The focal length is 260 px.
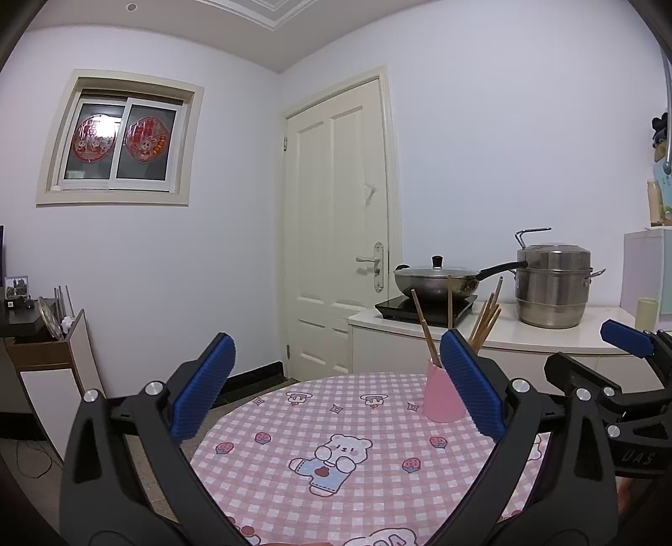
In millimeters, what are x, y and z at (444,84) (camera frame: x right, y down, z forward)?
(531, -878, 1011)

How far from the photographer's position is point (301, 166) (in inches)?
66.30

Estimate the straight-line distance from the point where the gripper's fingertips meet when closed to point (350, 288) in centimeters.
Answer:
132.8

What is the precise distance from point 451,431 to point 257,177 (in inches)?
72.00

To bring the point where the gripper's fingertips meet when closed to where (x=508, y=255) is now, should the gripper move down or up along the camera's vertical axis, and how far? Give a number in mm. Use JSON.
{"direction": "up", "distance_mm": 51}

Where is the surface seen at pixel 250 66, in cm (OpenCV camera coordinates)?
(-71.9, -157.0, 159.2)

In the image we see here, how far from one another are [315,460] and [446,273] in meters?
0.79

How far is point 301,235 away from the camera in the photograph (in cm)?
169.4

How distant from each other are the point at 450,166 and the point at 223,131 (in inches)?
57.43

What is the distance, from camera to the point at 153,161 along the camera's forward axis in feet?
4.07

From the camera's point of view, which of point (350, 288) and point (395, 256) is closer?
point (395, 256)

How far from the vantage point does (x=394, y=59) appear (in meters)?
1.17

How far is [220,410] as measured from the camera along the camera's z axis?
129.8 cm

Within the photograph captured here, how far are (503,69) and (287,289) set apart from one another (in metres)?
1.90

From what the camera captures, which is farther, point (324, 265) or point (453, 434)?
point (324, 265)

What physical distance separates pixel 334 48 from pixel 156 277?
1962 mm

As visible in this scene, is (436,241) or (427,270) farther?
(436,241)

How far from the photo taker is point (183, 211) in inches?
53.49

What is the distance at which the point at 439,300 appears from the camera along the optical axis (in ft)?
2.57

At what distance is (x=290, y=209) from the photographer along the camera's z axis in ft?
5.75

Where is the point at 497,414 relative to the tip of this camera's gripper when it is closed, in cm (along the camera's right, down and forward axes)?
(5.2, 1.5, -6.9)

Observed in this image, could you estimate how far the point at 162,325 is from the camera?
48.96 inches

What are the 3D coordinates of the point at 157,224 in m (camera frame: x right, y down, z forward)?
(-1.052, -0.199, 1.239)

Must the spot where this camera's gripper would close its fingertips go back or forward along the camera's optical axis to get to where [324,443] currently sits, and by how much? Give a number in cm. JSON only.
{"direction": "forward", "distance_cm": 19.5}

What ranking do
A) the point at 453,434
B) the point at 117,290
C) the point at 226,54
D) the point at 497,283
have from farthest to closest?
the point at 226,54, the point at 117,290, the point at 497,283, the point at 453,434

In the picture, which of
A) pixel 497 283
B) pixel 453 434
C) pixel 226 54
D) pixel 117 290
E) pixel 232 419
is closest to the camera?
pixel 453 434

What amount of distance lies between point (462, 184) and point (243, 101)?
1628 millimetres
